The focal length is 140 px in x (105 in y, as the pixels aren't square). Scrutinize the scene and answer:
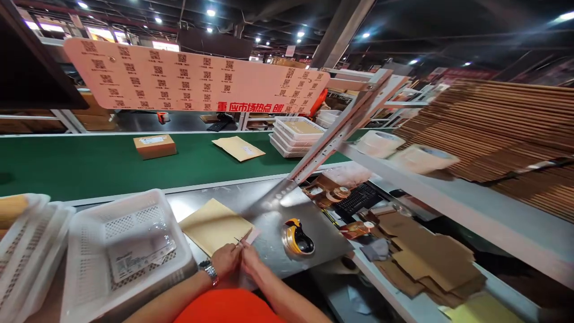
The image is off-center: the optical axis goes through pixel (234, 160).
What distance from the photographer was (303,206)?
0.88 metres

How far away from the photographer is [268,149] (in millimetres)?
1360

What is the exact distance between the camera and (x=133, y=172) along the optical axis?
49.49 inches

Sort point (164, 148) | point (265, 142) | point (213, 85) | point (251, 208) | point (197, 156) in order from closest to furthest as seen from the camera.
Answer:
1. point (213, 85)
2. point (251, 208)
3. point (164, 148)
4. point (197, 156)
5. point (265, 142)

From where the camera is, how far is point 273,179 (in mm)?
991

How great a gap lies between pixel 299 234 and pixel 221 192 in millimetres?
486

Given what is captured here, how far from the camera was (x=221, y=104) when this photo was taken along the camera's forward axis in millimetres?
398

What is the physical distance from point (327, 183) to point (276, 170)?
36.5cm

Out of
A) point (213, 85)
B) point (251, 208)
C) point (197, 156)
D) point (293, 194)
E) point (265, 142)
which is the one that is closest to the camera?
point (213, 85)

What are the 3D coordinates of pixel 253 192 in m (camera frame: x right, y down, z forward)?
(0.120, 0.275, 0.902)

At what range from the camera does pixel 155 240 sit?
1.935ft

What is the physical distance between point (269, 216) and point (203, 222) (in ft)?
1.25

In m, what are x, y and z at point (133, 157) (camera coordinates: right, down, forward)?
(-0.895, -0.028, 1.241)

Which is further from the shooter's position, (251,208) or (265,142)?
(265,142)

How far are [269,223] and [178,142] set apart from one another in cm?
113.8

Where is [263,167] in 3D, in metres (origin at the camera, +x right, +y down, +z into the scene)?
(0.228, 0.079, 1.130)

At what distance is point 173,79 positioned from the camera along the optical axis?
31.8 cm

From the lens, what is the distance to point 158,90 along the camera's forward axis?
0.33m

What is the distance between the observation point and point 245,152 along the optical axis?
1.18 m

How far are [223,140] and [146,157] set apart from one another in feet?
2.04

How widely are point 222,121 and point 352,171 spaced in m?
1.48

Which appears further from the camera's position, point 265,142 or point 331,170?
point 265,142
